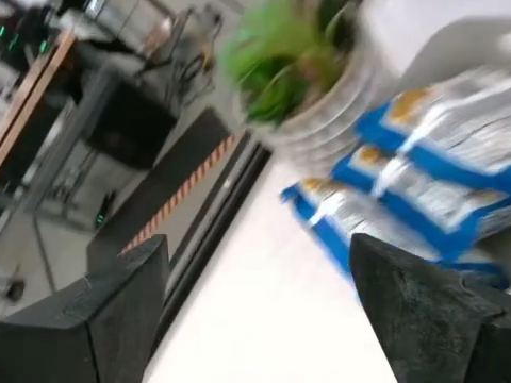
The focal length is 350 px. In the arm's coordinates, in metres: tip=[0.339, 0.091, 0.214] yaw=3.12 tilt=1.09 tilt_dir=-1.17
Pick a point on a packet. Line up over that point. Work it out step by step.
Packet: pixel (477, 127)
Spot straight below the gripper: (433, 352)
Gap right in the picture ≈ 0.080 m
Gap up in the picture ≈ 0.106 m
Picture right, in the arm's axes = (cos(yaw), sin(yaw)) = (cos(3.12), sin(3.12)) = (-1.000, 0.022)
Picture up, in the arm's axes = (-sin(yaw), cos(yaw)) = (-0.022, -1.000)
Move = gap right * picture right + gap up * picture up = 0.080 * (-1.000, 0.022) + 0.106 * (-0.022, -1.000) = (-0.082, -0.104) m
Target = tip + move = (0.339, 0.091) + (-0.082, -0.104) = (0.257, -0.013) m
Distance to move = sqrt((-0.082)^2 + (-0.104)^2) = 0.132 m
Lined up already (within 0.02 m)? 0.132 >= 0.02, so no
